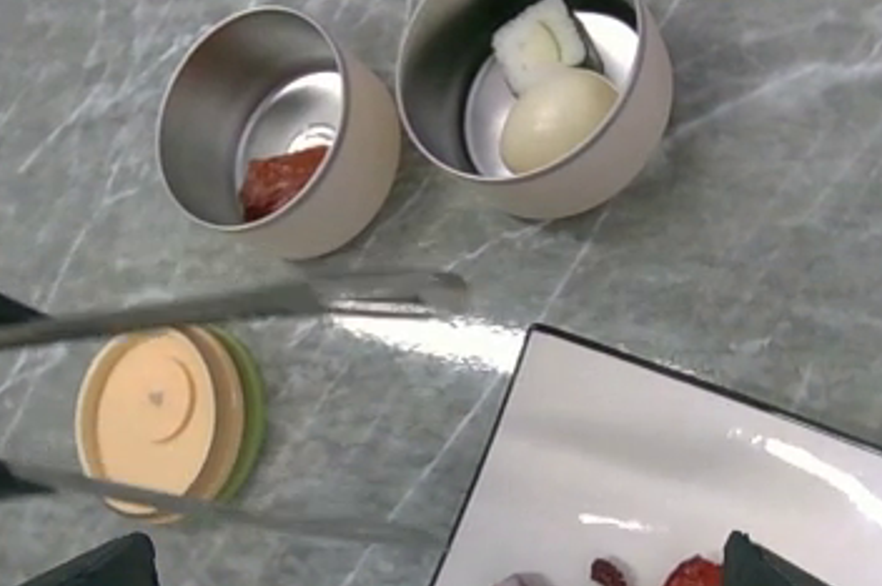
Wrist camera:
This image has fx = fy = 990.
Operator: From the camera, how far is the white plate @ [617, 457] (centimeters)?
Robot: 43.8
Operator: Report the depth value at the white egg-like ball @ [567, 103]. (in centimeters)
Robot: 43.6
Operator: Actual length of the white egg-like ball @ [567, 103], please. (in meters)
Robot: 0.057
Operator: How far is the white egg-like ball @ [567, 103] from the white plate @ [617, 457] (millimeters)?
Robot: 158
